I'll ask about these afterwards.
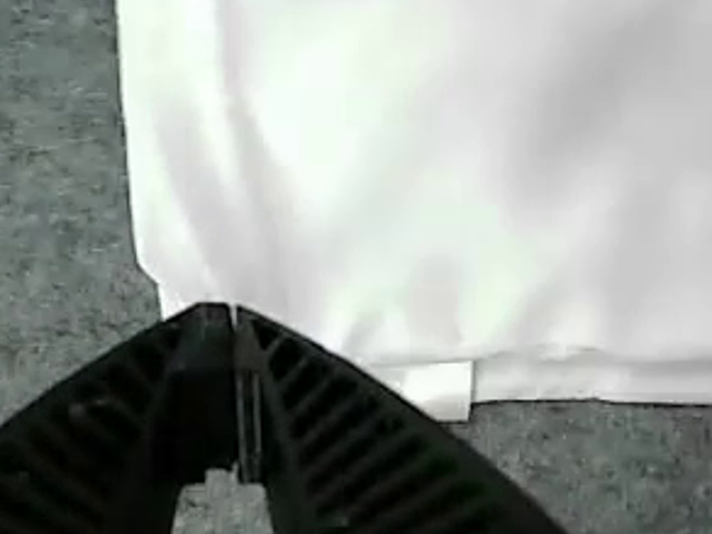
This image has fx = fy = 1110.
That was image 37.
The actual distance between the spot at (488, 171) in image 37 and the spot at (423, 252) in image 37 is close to 0.02 m.
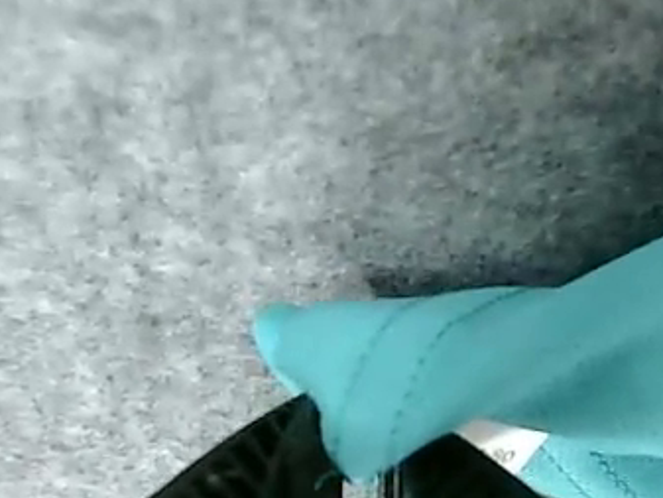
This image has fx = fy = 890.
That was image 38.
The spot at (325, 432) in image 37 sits 0.11 m from the camera.
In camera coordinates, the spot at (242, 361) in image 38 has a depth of 0.15 m.
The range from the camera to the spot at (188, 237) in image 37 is 0.22 m.
